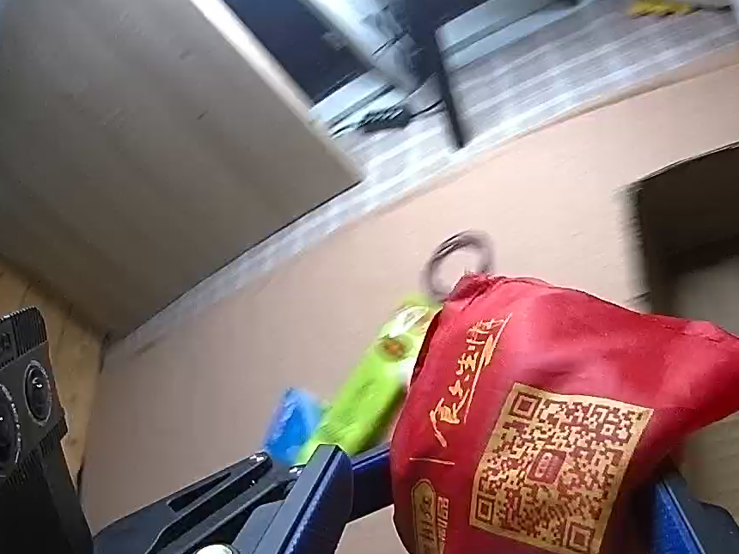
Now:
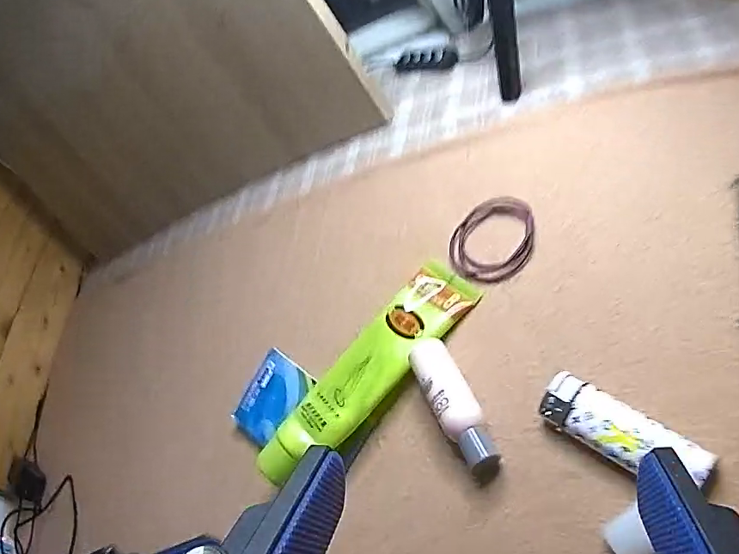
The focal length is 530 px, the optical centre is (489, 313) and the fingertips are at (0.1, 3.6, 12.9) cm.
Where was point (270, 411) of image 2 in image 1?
[294, 439]
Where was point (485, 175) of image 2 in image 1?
[447, 215]
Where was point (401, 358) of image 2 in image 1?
[395, 377]
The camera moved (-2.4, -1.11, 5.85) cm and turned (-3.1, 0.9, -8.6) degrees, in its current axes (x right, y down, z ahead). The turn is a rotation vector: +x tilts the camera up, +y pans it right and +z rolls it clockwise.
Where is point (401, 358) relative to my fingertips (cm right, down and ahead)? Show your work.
Same point in image 1: (395, 377)
Lens distortion: small
With the camera's turn undone = (395, 377) rotated by (3.1, -0.9, 8.6) degrees = (380, 333)
Shift in y = 333 − 358 = -25 px
Pixels from centre = 333 − 313 = 20 px
Depth = (focal length × move down − pixels from centre × move ahead) / shift = (530 × (-1.11) − 20 × 5.85) / (-25) = (-588.3 − 117) / (-25) = -705.3 / (-25) = 28.2 cm
Right of the camera = (x − centre x) × depth / focal length = (401 − 489) × 28.2 / 530 = -4.7 cm
Down from the camera = (y − centre y) × depth / focal length = (358 − 313) × 28.2 / 530 = 2.4 cm
From the fingertips = (right, down, depth) − fingertips = (-4.7, 2.4, 28.2) − (0.1, 3.6, 12.9) = (-4.8, -1.2, 15.3) cm
Between the fingers? no
